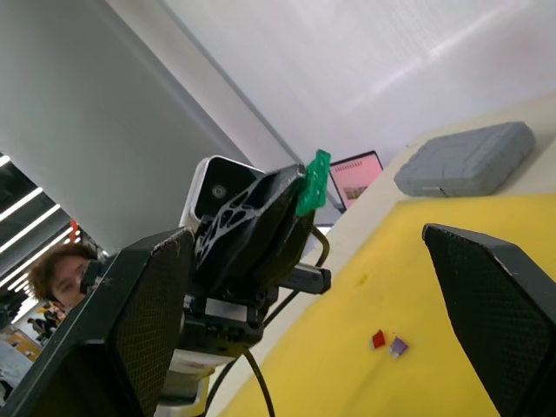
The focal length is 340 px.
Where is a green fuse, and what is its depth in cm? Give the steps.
Pixel: (311, 199)
Edges: (308, 212), (325, 151)
Size in the image = sqrt((325 - 308)^2 + (212 - 151)^2) = 63 px
Physical size: about 2.1 cm
Distance from the camera = focal length * physical size / size in the image = 340 * 2.1 / 63 = 11.3 cm
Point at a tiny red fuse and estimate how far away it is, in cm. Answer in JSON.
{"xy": [377, 340], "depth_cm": 37.0}
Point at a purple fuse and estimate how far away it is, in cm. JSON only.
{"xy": [398, 347], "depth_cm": 34.1}
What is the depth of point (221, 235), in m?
0.140
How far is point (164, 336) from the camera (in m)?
0.078
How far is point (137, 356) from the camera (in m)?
0.063
